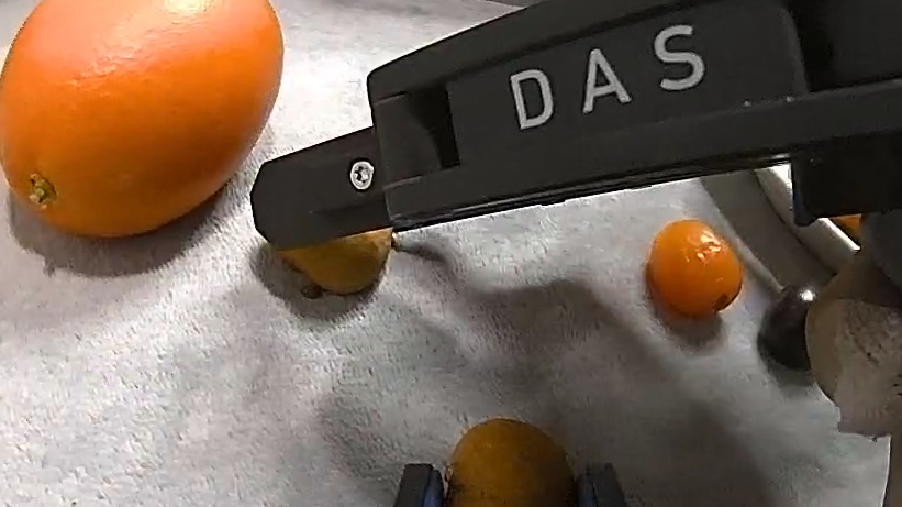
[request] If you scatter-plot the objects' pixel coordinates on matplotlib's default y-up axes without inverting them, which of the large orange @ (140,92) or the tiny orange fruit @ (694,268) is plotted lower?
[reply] The large orange.
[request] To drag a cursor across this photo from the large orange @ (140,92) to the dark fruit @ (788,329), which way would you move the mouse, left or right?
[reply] Right.
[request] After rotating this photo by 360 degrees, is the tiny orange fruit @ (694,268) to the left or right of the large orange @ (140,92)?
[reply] Right.
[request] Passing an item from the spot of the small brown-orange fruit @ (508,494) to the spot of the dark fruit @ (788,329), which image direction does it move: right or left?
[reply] Right.
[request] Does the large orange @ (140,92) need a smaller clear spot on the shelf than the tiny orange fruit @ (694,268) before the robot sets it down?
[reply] No.
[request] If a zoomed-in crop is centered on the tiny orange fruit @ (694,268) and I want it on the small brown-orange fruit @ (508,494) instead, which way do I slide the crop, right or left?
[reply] Left.
